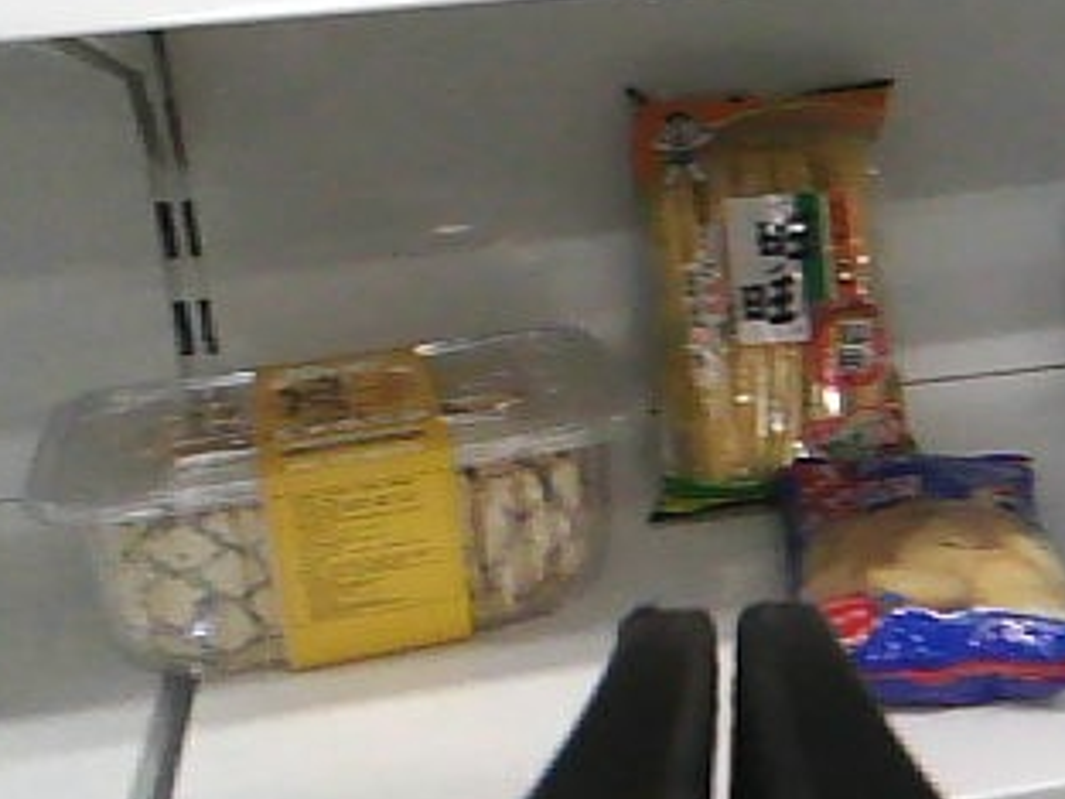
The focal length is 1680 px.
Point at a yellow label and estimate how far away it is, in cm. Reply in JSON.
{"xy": [360, 479], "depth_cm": 63.3}
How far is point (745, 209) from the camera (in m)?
0.792
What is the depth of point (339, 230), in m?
0.823
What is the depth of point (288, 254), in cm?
82.1
